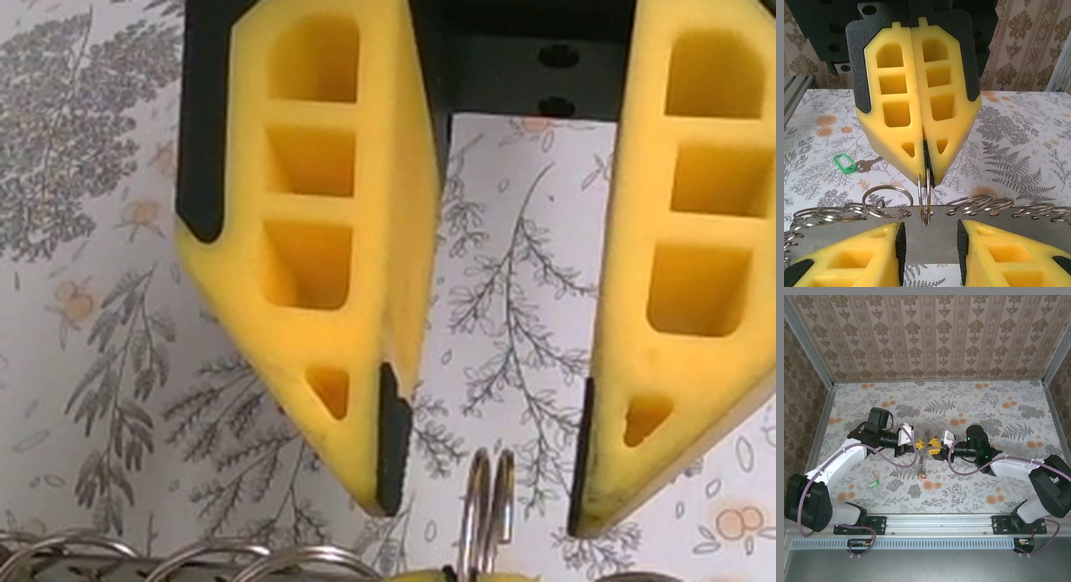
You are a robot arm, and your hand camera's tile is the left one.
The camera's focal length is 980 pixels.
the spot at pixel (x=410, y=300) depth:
128 mm
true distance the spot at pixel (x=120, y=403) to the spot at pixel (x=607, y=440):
269 mm
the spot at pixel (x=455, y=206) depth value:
367 mm
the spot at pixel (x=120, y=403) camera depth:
345 mm
